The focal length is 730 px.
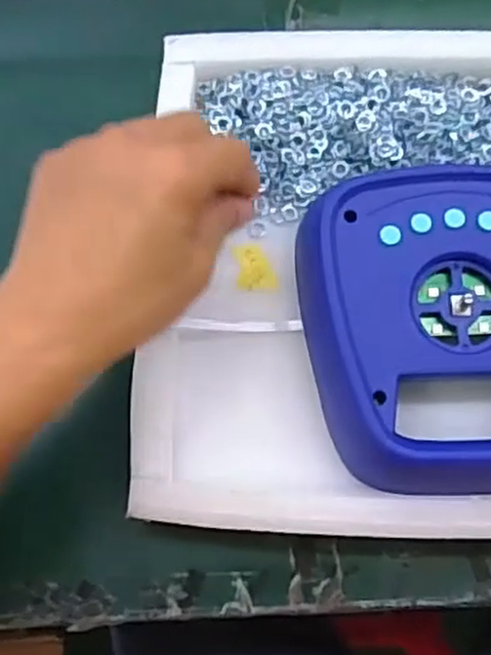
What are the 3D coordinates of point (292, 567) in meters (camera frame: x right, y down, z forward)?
(0.026, 0.133, 0.406)

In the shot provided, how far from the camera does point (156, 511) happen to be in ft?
1.257

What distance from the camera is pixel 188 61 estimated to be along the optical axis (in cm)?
44.2

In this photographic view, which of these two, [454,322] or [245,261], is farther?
[245,261]

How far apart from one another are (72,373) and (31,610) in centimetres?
16.4

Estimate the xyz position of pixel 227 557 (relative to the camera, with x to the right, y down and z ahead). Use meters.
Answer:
(-0.010, 0.128, 0.407)

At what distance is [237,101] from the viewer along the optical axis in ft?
1.453

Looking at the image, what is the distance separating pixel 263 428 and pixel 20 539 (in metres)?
0.150

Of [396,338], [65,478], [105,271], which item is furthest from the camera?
[65,478]

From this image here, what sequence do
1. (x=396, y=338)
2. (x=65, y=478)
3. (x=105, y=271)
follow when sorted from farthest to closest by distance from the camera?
(x=65, y=478)
(x=396, y=338)
(x=105, y=271)

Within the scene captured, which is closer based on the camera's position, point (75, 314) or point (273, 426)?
point (75, 314)

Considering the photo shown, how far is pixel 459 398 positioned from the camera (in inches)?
15.79

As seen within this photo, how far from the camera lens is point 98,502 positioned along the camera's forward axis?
1.358 ft

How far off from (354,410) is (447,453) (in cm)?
5.1

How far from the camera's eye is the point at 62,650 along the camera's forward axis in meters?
0.887

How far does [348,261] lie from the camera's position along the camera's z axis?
388mm

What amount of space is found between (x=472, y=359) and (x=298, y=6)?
0.277 metres

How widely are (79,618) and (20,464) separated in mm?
92

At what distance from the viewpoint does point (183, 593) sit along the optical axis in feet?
1.324

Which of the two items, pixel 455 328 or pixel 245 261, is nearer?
pixel 455 328

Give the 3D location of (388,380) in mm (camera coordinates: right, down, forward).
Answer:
(73, 27, 372)

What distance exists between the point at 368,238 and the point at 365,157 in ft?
0.238

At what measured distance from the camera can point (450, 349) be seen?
1.252ft
